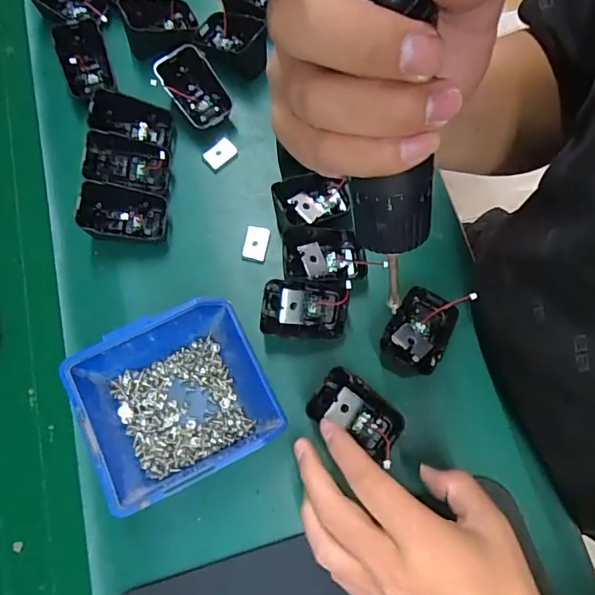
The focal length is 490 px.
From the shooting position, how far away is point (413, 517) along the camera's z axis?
258mm

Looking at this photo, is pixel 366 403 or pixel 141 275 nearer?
pixel 366 403

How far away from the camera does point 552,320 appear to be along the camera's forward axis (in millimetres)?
277

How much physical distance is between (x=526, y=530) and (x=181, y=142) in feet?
1.377

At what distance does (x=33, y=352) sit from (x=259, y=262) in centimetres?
20.2

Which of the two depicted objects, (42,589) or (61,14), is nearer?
(42,589)

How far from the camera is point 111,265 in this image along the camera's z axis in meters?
0.424

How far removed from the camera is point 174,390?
1.259 feet

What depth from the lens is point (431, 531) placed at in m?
0.255

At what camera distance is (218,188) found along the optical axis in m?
0.442

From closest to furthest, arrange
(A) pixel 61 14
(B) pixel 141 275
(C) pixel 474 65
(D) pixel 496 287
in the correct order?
(C) pixel 474 65 < (D) pixel 496 287 < (B) pixel 141 275 < (A) pixel 61 14

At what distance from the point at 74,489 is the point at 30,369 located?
10.4cm

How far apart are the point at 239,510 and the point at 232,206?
0.251 meters

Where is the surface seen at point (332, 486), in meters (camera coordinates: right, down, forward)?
(0.020, 0.110, 0.287)

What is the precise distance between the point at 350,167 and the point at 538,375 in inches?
8.07

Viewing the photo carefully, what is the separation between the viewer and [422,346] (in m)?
0.375

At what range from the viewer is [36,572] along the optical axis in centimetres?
36.3

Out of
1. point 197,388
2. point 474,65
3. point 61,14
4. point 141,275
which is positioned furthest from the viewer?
point 61,14

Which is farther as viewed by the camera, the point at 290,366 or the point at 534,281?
the point at 290,366

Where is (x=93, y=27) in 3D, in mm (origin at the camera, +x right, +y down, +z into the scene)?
(-187, -247, 450)

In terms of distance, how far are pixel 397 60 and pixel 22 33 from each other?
497 millimetres

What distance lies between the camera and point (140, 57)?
0.483 meters

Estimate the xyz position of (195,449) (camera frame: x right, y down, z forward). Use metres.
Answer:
(-0.076, 0.113, 0.365)
